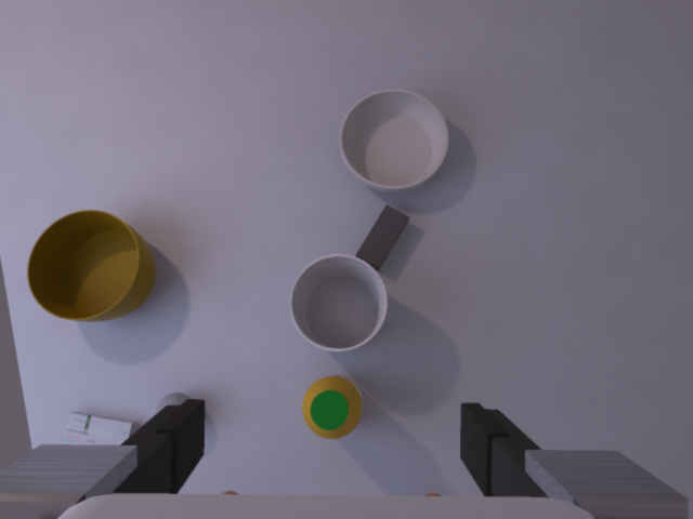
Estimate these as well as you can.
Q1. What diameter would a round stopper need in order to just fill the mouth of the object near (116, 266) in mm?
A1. 108 millimeters

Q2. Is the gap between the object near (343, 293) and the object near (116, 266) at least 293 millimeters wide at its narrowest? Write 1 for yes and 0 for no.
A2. 0

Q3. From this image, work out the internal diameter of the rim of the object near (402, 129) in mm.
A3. 110 millimeters

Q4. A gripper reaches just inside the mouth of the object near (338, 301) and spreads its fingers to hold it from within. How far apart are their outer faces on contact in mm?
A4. 84 millimeters

